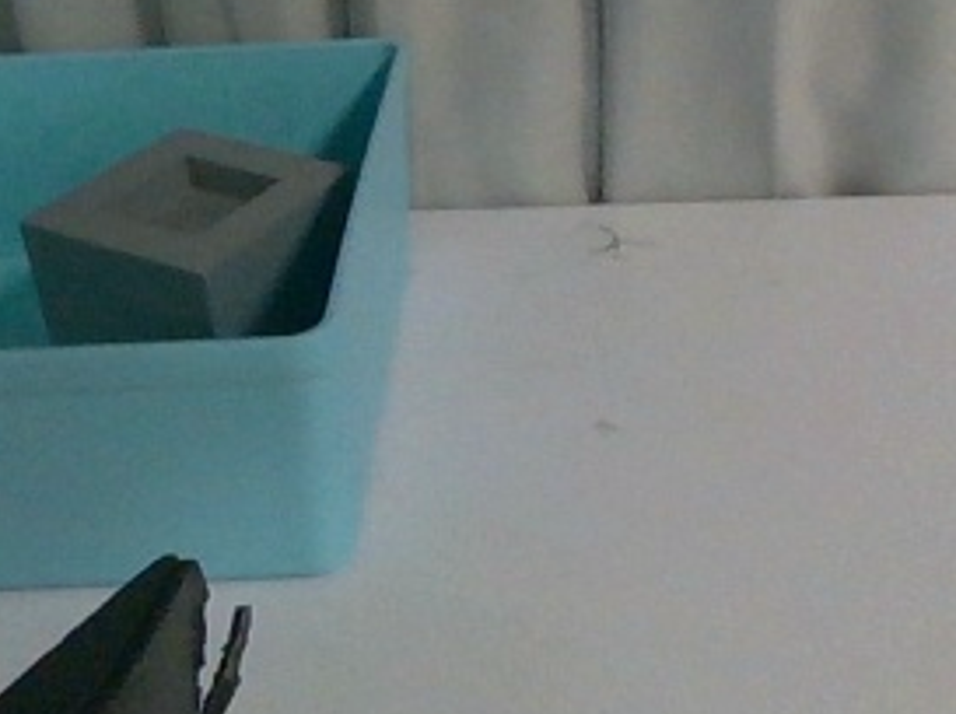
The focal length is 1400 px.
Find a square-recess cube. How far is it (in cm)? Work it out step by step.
Pixel: (183, 239)
Endpoints: (26, 238), (313, 238)
Apparent size = 313 − 26 = 287 px
Real size ≈ 10.5 cm
Depth = focal length × real size ÷ apparent size = 1400 × 10.5 ÷ 287 = 51.2 cm
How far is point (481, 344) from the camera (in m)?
0.589
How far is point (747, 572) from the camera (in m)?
0.474
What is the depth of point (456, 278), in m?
0.636
